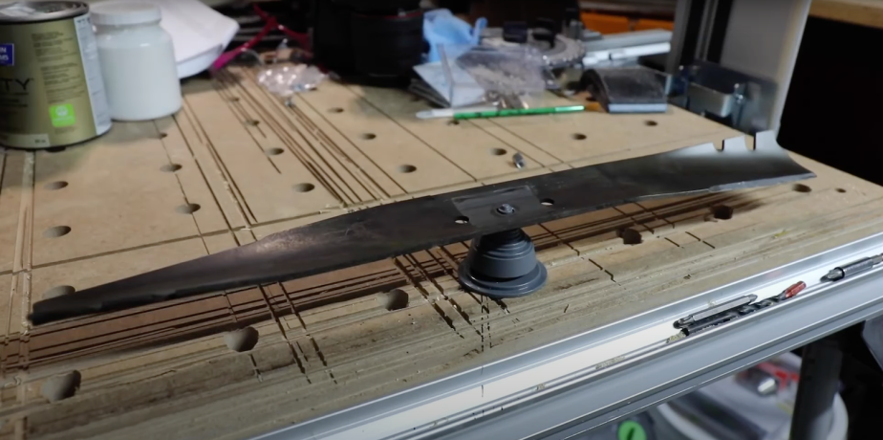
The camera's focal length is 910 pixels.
**Along the viewing direction, how far away is the green marker pen @ [519, 112]?
A. 7.8 inches B. 19.3 inches C. 30.3 inches D. 12.3 inches**
C

**Roughly how long would you say the metal tool part @ [442, 224] is?
A. 29.8 inches B. 10.8 inches C. 17.9 inches**
C

